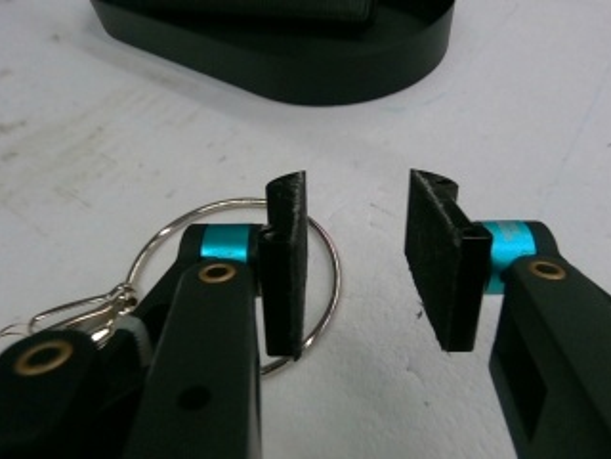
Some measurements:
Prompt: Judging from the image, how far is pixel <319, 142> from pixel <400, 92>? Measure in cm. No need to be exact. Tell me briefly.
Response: In the real scene, pixel <319, 142> and pixel <400, 92> are separated by 6cm, point to point.

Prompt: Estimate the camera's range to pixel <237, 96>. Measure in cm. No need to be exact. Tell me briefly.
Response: Along the camera's viewing axis, pixel <237, 96> is 25cm out.

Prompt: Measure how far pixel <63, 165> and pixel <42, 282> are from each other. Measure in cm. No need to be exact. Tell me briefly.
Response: As the crow flies, pixel <63, 165> to pixel <42, 282> is 8cm.

